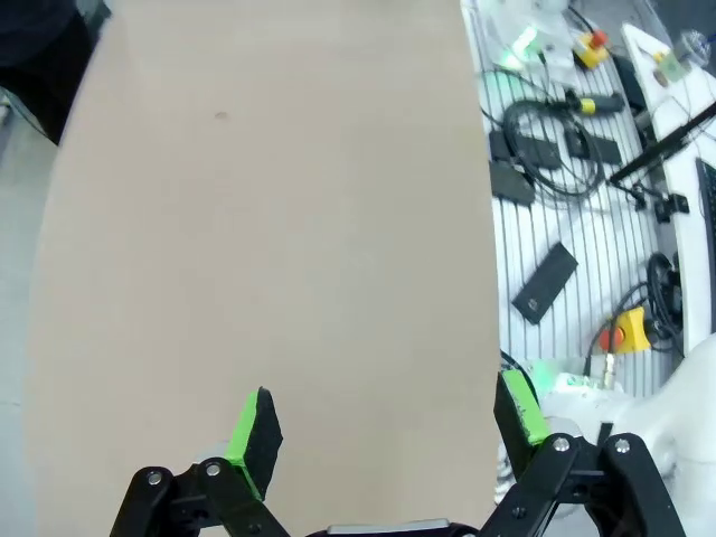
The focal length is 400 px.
please estimate depth for point (418, 386)
In centimeters, please.
45.6 centimetres.

Which object lies further away from the lens, point (565, 116) or point (448, 73)?
Point (565, 116).

For point (469, 481) and point (171, 492), whose distance to the camera is larger?
Point (469, 481).

Compute the depth of point (685, 169) in camera coordinates. In centimeters, please.
68.2 centimetres.

Point (565, 116) to point (418, 386), how far (centimeters)?
63.8 centimetres.

